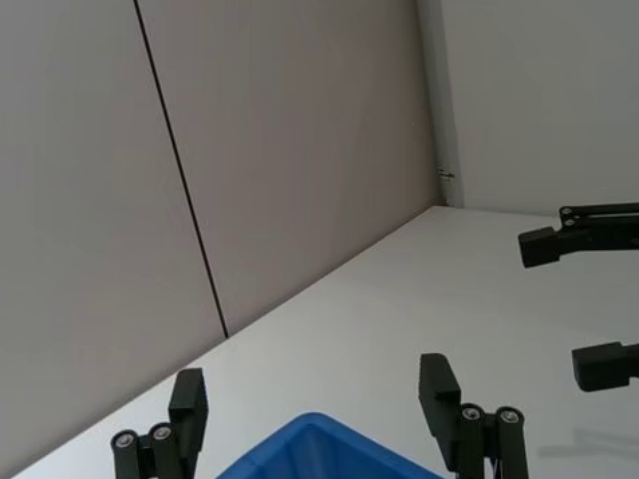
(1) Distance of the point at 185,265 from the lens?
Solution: 53.5 cm
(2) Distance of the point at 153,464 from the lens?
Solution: 15.7 cm
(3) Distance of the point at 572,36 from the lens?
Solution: 63.6 cm
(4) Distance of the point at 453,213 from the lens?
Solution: 79.0 cm
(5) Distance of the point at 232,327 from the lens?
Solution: 59.1 cm
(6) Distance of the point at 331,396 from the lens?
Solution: 46.0 cm
